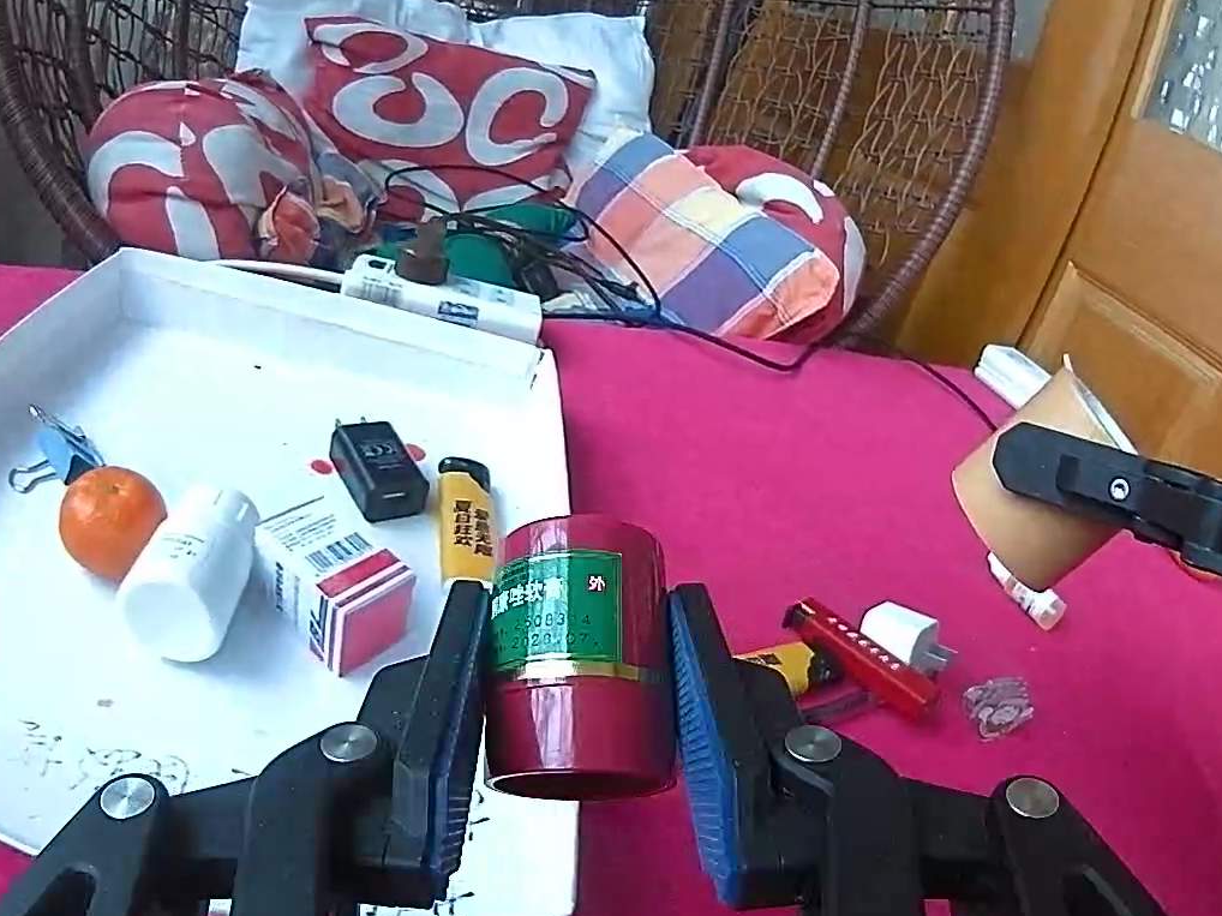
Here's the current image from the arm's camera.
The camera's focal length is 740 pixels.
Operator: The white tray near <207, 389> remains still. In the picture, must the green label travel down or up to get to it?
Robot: up
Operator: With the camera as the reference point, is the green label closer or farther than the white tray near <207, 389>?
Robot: closer
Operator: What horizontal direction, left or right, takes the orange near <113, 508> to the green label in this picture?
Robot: right
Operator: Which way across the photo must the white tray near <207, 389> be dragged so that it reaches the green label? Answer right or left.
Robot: right
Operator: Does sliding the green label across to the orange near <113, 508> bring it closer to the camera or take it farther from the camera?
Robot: farther
